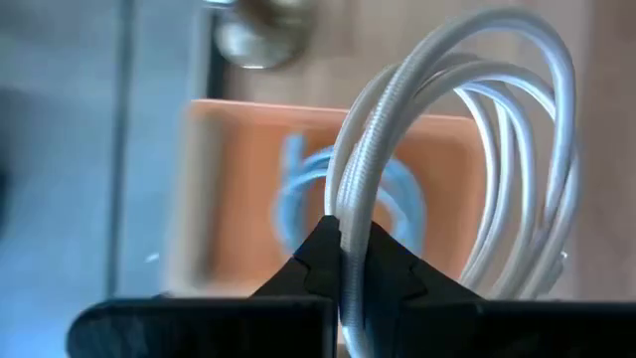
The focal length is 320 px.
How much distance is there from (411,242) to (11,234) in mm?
628

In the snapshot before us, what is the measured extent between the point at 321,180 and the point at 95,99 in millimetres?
361

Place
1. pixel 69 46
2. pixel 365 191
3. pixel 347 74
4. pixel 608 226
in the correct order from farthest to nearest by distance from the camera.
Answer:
pixel 69 46 → pixel 347 74 → pixel 608 226 → pixel 365 191

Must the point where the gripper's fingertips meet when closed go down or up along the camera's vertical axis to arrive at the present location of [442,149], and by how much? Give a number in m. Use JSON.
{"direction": "up", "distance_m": 0.047}

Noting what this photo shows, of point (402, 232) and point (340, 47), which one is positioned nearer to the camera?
point (402, 232)

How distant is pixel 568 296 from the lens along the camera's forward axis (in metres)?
0.241

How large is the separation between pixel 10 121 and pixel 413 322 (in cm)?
70.7

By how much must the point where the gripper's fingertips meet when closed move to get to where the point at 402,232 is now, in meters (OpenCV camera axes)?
(0.057, 0.021, 0.151)

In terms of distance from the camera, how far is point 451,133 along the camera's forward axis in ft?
0.890

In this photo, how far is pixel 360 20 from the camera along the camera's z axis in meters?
0.301

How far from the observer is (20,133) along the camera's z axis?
50.8cm

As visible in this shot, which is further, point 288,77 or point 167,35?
point 167,35

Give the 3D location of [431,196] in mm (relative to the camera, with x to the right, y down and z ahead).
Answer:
(95, 12, 275)

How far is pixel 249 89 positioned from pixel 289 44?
6.7cm

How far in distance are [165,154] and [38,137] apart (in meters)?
0.268

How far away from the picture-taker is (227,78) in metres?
0.356

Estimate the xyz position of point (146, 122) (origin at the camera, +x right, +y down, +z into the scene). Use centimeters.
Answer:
(-22.0, -7.6, 40.4)

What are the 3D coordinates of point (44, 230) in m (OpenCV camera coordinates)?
(-0.423, 0.073, 0.487)

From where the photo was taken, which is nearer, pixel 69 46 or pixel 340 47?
pixel 340 47

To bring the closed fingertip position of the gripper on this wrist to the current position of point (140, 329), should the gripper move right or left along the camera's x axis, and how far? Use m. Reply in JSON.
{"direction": "left", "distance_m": 0.029}

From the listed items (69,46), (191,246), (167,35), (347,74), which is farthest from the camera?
(69,46)

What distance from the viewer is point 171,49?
386 mm

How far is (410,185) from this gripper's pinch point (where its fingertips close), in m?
0.164

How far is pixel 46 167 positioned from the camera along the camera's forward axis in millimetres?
486

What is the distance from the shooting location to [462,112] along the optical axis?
0.269 metres

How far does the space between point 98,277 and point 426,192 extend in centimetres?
44.8

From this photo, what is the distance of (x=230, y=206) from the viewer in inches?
13.82
